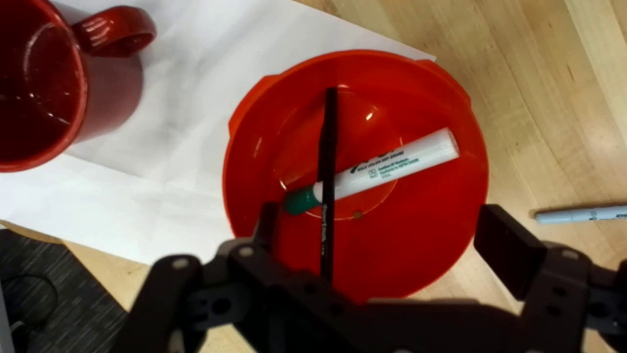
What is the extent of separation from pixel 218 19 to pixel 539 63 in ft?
0.735

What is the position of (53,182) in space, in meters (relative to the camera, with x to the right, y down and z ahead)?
(-0.193, 0.003, 0.266)

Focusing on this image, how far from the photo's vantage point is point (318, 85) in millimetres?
227

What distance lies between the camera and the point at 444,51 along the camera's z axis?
249 mm

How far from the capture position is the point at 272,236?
12.6cm

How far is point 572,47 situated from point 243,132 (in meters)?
0.237

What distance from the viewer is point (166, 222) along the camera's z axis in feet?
0.902

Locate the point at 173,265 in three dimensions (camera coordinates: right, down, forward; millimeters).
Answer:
(-40, 25, 103)

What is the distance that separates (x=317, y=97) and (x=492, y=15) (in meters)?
0.131

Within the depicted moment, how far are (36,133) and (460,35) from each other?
28.7 centimetres

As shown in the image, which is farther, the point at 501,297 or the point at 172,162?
the point at 501,297

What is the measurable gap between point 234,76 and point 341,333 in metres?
0.212

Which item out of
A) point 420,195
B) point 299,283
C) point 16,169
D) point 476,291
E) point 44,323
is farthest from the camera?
point 44,323

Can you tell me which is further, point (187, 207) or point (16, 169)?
point (187, 207)

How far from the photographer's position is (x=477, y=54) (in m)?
0.250

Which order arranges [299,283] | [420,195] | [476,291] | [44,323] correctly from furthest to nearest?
[44,323], [476,291], [420,195], [299,283]

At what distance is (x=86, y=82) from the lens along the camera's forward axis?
6.70 inches

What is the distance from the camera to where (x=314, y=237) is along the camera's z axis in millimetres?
247

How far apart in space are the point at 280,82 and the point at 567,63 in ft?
0.709

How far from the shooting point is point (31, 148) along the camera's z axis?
7.97 inches

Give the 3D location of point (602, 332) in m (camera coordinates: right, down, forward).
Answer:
(0.092, 0.049, 0.115)

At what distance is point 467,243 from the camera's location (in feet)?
0.626
